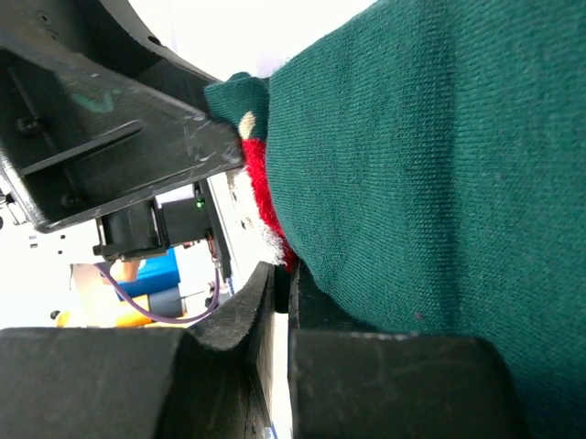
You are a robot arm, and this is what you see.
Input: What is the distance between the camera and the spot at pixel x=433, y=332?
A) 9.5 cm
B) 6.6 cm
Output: B
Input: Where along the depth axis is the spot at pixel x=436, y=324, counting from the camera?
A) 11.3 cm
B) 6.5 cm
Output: B
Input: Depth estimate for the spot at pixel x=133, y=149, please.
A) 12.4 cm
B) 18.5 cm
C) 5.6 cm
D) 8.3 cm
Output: A
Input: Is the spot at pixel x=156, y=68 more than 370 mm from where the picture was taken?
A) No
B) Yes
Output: A
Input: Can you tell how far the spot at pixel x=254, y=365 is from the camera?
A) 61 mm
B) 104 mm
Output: A
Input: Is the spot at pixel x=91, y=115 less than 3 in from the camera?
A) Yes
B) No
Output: B
